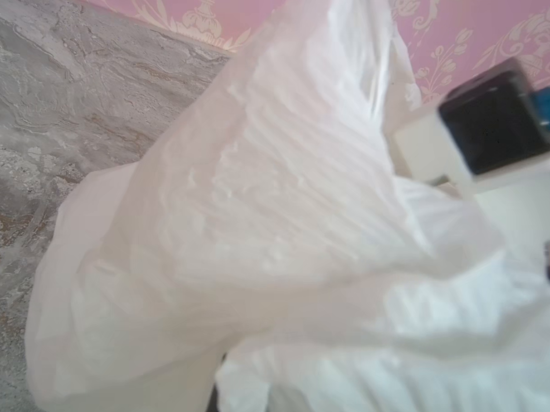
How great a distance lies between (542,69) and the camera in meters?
0.59

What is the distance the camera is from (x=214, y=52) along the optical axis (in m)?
0.47

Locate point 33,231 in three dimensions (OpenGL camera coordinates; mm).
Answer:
(-209, -20, -243)

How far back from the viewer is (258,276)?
7.1cm

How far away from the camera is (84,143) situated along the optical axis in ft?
0.99

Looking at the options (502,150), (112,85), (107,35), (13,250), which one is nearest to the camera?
(502,150)

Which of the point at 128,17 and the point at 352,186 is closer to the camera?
the point at 352,186

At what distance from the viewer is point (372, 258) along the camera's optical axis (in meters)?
0.07

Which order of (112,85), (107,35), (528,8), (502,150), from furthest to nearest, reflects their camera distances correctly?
(528,8) → (107,35) → (112,85) → (502,150)

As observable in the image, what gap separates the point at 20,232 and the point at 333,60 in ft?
0.95

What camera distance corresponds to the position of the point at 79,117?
0.31 metres

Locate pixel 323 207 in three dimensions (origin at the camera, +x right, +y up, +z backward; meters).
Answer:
(0.010, 0.000, -0.069)

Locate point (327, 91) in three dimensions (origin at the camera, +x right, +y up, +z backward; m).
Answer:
(0.011, 0.025, -0.070)

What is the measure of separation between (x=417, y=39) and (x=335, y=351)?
59.5 centimetres

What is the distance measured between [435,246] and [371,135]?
2.5 centimetres

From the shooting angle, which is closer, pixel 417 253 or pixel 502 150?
pixel 417 253

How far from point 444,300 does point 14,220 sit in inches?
12.31

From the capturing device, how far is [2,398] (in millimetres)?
190

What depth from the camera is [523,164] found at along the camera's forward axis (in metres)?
0.11

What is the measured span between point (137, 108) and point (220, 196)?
1.112 ft

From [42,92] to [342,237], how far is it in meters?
0.39

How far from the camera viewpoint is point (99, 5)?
440 millimetres

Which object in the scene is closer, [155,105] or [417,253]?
[417,253]
